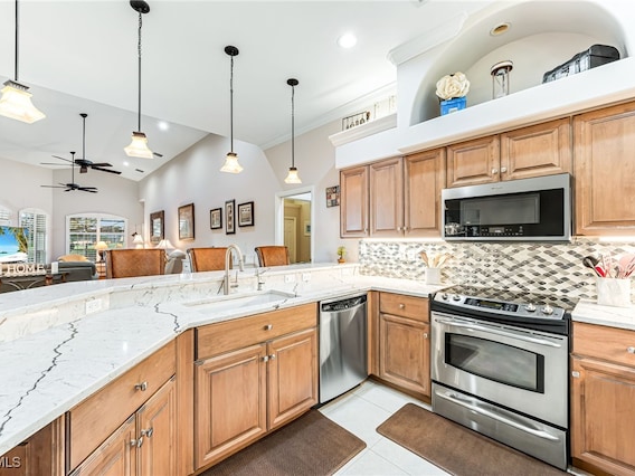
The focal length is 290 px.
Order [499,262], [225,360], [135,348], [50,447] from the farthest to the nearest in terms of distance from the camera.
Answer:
[499,262], [225,360], [135,348], [50,447]

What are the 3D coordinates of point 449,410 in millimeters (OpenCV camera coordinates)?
(986, 1298, 2206)

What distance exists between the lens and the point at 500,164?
7.37 ft

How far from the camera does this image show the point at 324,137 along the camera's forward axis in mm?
3904

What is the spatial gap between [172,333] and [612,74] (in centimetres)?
280

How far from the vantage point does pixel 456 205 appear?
7.89 feet

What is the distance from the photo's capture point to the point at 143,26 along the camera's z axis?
7.08 ft

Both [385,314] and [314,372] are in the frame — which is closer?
[314,372]

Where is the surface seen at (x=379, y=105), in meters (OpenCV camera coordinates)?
(0.70, -1.53, 3.34)

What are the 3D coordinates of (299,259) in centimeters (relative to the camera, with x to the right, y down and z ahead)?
(-44, 49, 645)

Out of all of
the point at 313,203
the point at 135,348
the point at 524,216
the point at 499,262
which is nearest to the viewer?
the point at 135,348

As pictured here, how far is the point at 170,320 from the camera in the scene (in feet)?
4.93

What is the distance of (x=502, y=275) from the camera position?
2.51 m

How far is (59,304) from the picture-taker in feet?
4.37

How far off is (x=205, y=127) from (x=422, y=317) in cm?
375

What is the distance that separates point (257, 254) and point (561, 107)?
9.70 feet

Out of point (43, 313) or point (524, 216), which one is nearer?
point (43, 313)

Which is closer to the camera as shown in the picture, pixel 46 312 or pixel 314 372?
pixel 46 312

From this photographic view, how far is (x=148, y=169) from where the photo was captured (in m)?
9.06

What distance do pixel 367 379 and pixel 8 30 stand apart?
13.9ft

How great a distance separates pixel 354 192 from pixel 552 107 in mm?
1702

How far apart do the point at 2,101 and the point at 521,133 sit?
3.44 m

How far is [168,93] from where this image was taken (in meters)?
3.11
